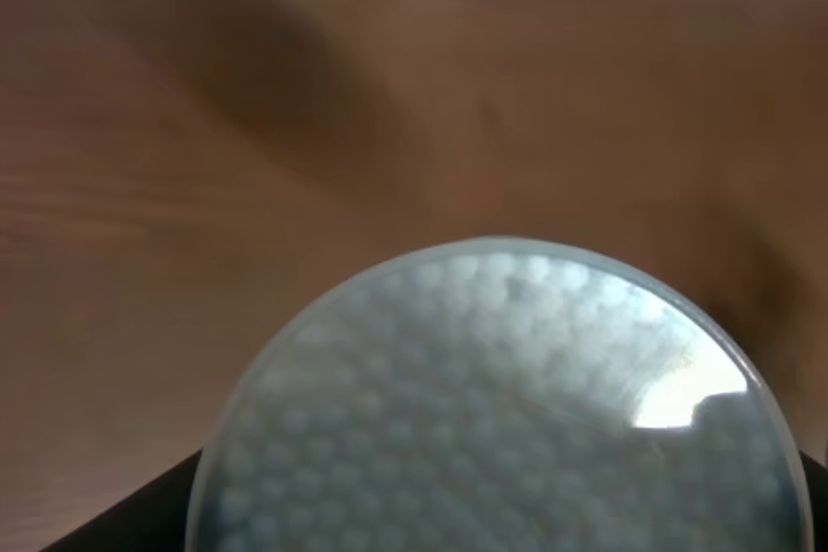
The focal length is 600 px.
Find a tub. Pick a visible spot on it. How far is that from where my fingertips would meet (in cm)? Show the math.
Where the fingertips would meet: at (500, 471), depth ~ 9.5 cm
Tub: at (501, 415), depth ~ 7.8 cm
Forward = object depth - fingertip depth = 7.8 - 9.5 = -1.7 cm
Right of the fingertips ~ 0.0 cm
Down from the fingertips ~ -1.3 cm
Total distance = sqrt(forward**2 + right**2 + down**2) = sqrt((-1.7)**2 + 0.0**2 + (-1.3)**2) = 2.1 cm
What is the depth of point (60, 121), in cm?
38.4
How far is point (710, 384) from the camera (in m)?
0.08
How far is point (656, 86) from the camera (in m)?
0.60
